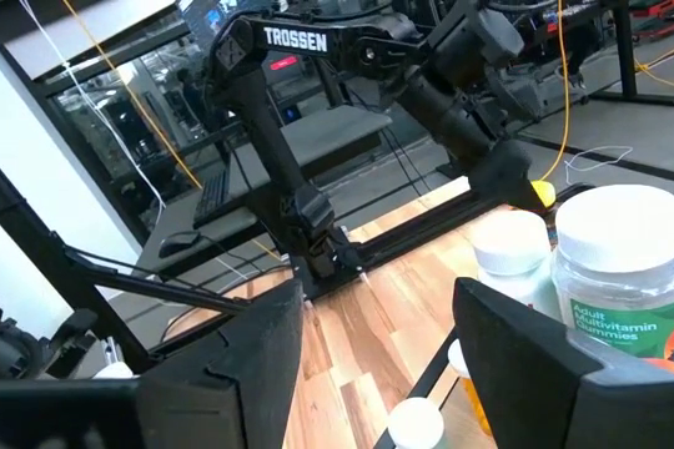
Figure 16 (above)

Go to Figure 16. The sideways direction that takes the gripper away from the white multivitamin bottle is left.
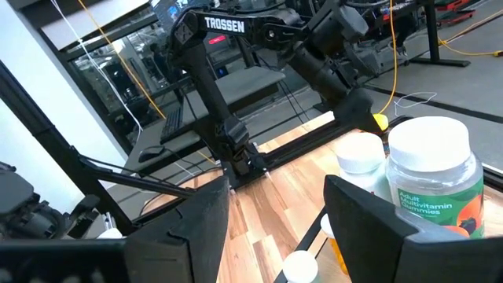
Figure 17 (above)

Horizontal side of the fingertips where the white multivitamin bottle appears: right
